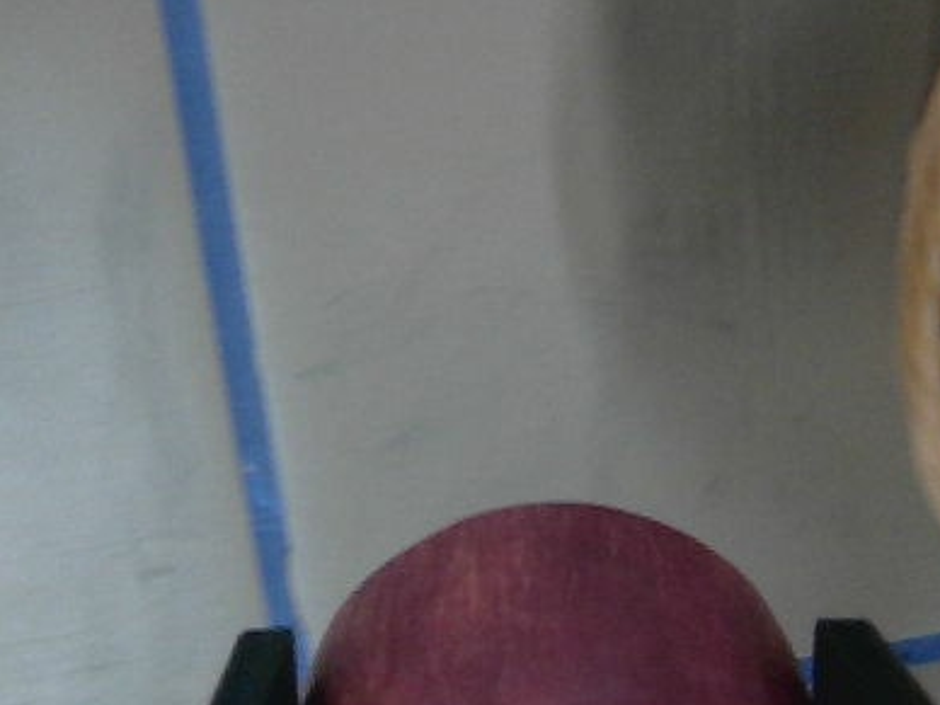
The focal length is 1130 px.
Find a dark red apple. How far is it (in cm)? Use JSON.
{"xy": [556, 677], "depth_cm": 12.8}
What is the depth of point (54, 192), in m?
0.282
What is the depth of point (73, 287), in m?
0.288
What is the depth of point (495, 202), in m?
0.293
